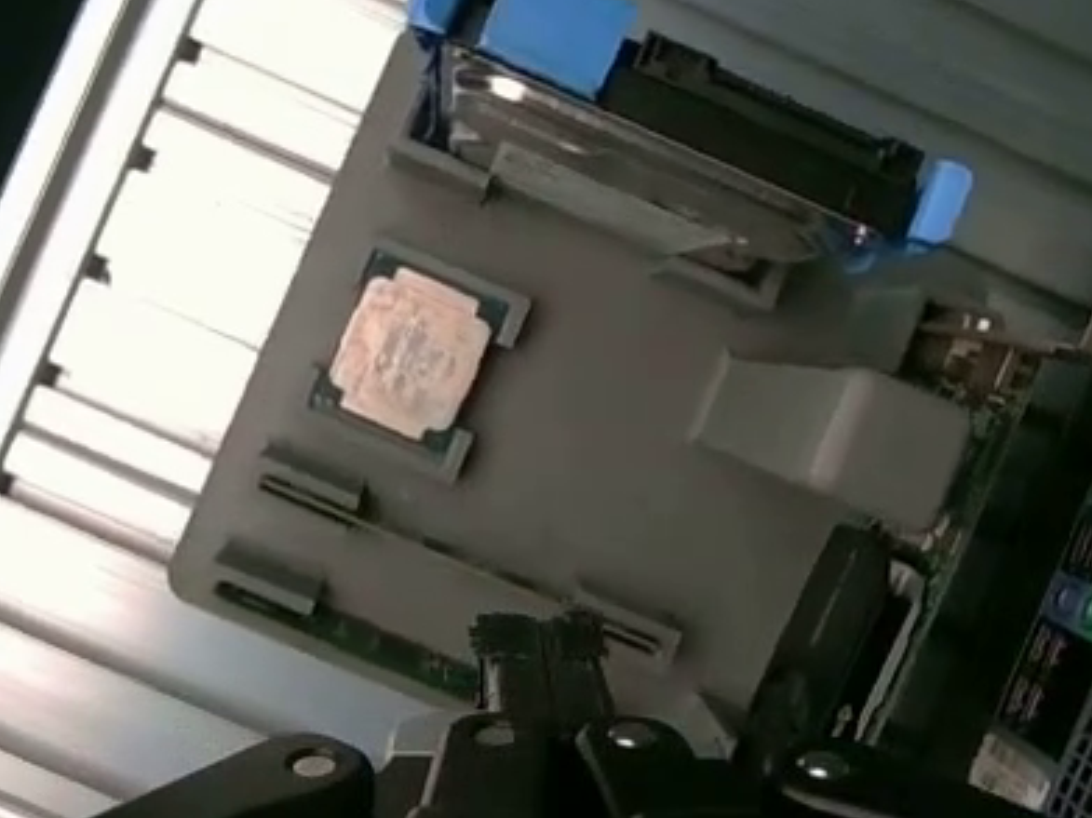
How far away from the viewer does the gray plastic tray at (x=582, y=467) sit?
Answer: 36.3 cm
